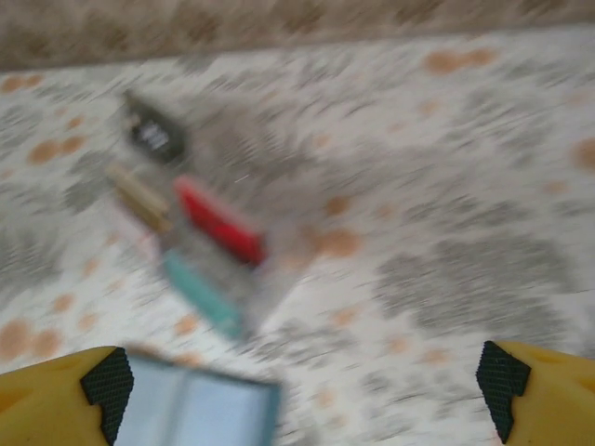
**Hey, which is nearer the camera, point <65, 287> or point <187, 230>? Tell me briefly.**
Of point <65, 287> and point <187, 230>, the camera is closer to point <187, 230>.

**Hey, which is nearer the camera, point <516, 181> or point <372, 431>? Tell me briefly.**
Of point <516, 181> and point <372, 431>, the camera is closer to point <372, 431>.

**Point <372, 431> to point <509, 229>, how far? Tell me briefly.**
The estimated distance from point <509, 229> to point <372, 431> is 7.8 inches.

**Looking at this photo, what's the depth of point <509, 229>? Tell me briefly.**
Measured from the camera, point <509, 229> is 12.1 inches away.

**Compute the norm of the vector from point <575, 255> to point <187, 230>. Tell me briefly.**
From point <575, 255> to point <187, 230> it is 12.5 inches.

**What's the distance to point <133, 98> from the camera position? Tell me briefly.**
Relative to the camera, point <133, 98> sits at a depth of 11.8 inches.

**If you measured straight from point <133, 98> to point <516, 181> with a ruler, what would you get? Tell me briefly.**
The estimated distance from point <516, 181> to point <133, 98> is 13.4 inches.

